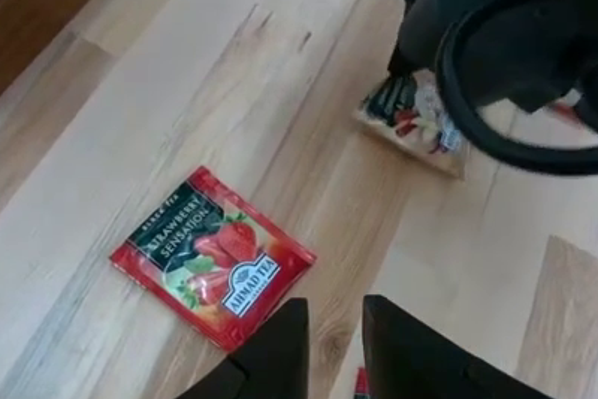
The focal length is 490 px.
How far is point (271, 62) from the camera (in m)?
0.282
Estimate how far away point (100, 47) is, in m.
0.261
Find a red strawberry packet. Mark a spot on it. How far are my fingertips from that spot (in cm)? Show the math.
Where the fingertips would meet: pixel (339, 321), depth ≈ 11.0 cm
Red strawberry packet: pixel (211, 259), depth ≈ 23.3 cm
Forward = object depth - fingertip depth = 23.3 - 11.0 = 12.3 cm
Right of the fingertips ≈ -5.0 cm
Down from the fingertips ≈ -0.8 cm
Straight-line distance = √(forward² + right² + down²) = √(12.3² + (-5.0)² + (-0.8)²) = 13.3 cm
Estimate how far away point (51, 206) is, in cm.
22.8
